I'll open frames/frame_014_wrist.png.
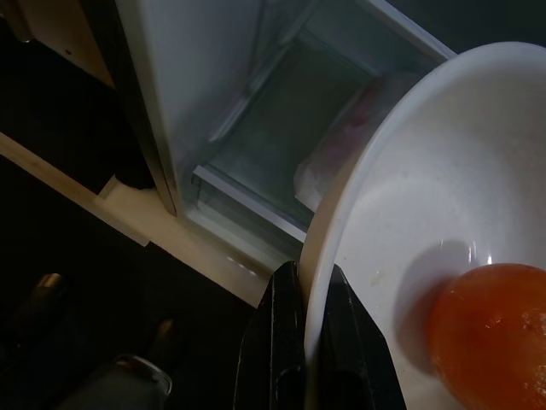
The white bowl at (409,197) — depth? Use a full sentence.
From the lens, the white bowl at (409,197) is about 0.137 m away.
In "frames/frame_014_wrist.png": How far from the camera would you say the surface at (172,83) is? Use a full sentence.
Relative to the camera, the surface at (172,83) sits at a depth of 0.173 m.
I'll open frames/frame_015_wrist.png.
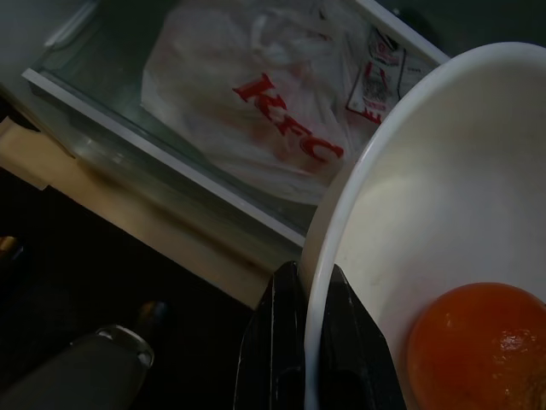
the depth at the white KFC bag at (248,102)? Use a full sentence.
Relative to the camera, the white KFC bag at (248,102) sits at a depth of 0.283 m.
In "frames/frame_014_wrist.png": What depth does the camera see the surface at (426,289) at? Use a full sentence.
In camera coordinates, the surface at (426,289) has a depth of 0.147 m.
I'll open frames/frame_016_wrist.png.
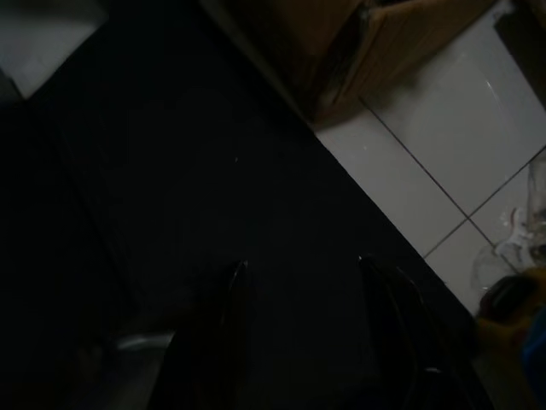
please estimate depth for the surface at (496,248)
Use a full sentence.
The estimated depth of the surface at (496,248) from the camera is 0.618 m.
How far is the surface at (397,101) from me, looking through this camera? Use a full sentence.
From the lens, the surface at (397,101) is about 0.643 m away.
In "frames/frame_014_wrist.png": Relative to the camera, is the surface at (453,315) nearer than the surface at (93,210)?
Yes.
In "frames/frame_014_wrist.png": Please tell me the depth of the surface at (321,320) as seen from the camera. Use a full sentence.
Measured from the camera, the surface at (321,320) is 0.074 m away.
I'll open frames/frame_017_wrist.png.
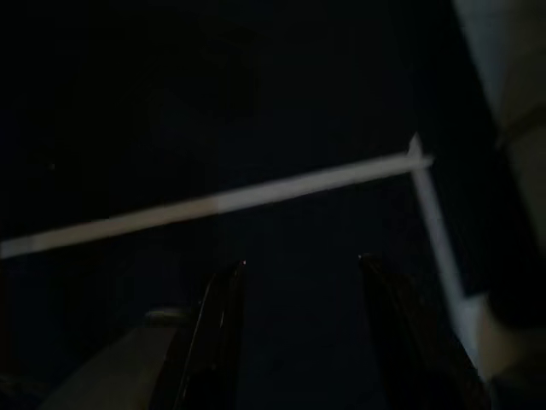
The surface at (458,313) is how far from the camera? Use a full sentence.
In camera coordinates, the surface at (458,313) has a depth of 0.563 m.
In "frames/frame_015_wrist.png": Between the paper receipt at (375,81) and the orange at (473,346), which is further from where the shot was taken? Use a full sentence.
Ranking the orange at (473,346) and the paper receipt at (375,81) by depth, the farther comes out as the paper receipt.
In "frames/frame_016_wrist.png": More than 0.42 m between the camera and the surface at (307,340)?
Yes.
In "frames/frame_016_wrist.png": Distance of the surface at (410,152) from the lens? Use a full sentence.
Relative to the camera, the surface at (410,152) sits at a depth of 0.638 m.
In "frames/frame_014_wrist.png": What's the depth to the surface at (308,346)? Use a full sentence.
The surface at (308,346) is at a depth of 0.073 m.
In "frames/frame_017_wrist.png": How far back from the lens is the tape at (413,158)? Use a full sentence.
The photo places the tape at (413,158) at a depth of 0.610 m.
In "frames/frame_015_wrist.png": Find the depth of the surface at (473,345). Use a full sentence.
From the look of it, the surface at (473,345) is 0.101 m from the camera.
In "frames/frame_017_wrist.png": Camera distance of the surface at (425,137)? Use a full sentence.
The scene depth at the surface at (425,137) is 0.619 m.
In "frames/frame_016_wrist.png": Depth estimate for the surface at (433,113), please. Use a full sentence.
The surface at (433,113) has a depth from the camera of 0.642 m.
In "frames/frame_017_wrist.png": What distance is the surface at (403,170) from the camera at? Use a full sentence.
Measured from the camera, the surface at (403,170) is 0.605 m away.
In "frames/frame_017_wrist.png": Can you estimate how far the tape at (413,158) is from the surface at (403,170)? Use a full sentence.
Between the surface at (403,170) and the tape at (413,158), the distance is 0.029 m.
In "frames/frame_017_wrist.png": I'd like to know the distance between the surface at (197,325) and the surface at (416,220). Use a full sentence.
The real-world distance between the surface at (197,325) and the surface at (416,220) is approximately 0.574 m.
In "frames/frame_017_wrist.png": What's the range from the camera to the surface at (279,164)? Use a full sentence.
The surface at (279,164) appears at a camera distance of 0.608 m.
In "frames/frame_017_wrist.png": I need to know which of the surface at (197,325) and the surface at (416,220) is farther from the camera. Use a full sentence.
From the camera's viewpoint, the farther of the surface at (197,325) and the surface at (416,220) is the surface at (416,220).
